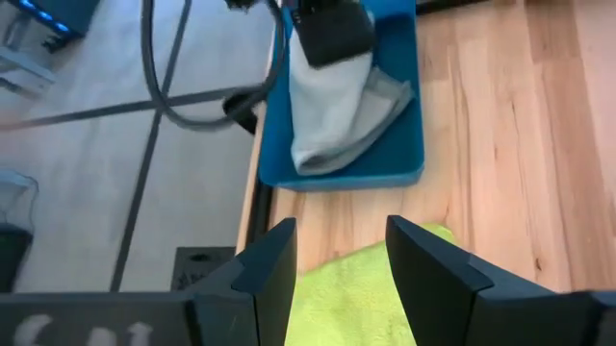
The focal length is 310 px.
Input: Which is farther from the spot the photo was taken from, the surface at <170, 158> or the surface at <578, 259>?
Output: The surface at <170, 158>, it's more distant.
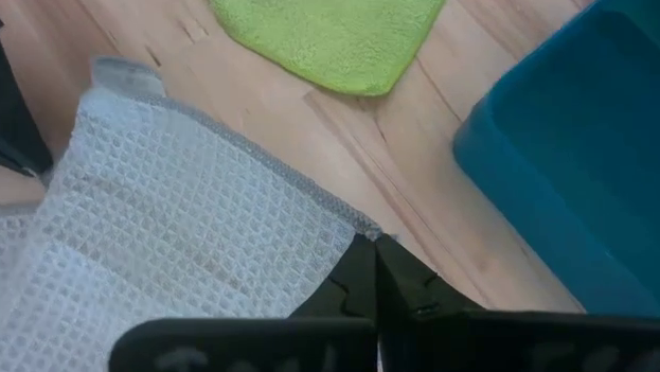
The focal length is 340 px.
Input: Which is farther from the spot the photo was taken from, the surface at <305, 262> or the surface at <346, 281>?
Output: The surface at <305, 262>, it's more distant.
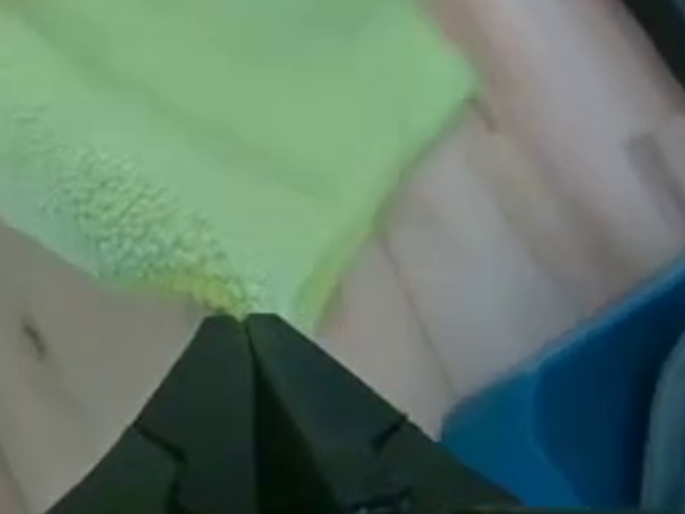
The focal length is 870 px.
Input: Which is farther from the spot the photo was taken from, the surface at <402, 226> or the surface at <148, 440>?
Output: The surface at <402, 226>, it's more distant.
